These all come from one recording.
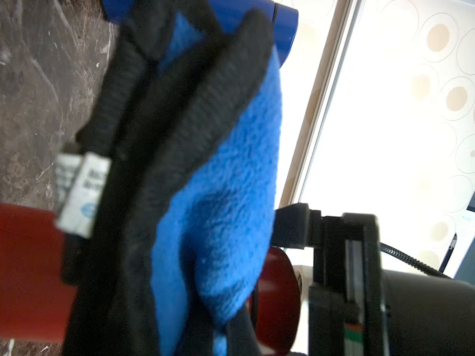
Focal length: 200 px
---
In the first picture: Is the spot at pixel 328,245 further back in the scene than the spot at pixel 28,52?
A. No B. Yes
A. No
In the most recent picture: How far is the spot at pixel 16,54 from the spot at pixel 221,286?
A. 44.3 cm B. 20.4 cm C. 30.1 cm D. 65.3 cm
B. 20.4 cm
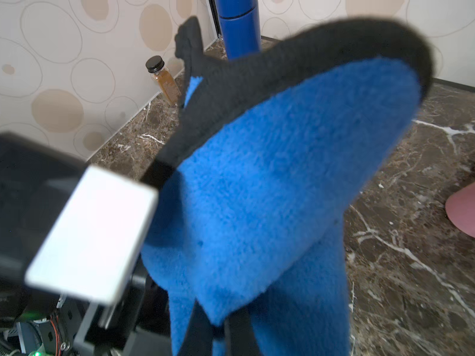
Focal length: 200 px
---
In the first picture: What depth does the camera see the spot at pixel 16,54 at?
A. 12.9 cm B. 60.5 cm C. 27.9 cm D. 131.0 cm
A. 12.9 cm
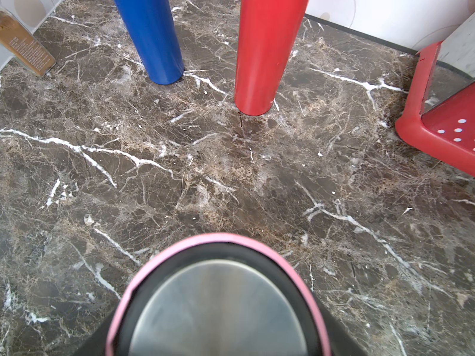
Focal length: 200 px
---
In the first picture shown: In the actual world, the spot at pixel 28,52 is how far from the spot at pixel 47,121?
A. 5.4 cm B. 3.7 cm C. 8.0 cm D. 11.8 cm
A. 5.4 cm
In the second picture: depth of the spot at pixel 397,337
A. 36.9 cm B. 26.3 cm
B. 26.3 cm
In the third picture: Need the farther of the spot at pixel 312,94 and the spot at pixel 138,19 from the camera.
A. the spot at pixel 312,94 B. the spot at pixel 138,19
A. the spot at pixel 312,94
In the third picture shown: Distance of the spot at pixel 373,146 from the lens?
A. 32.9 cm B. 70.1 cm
A. 32.9 cm
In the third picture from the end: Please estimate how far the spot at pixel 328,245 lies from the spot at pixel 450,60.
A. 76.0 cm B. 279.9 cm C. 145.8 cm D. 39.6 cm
A. 76.0 cm
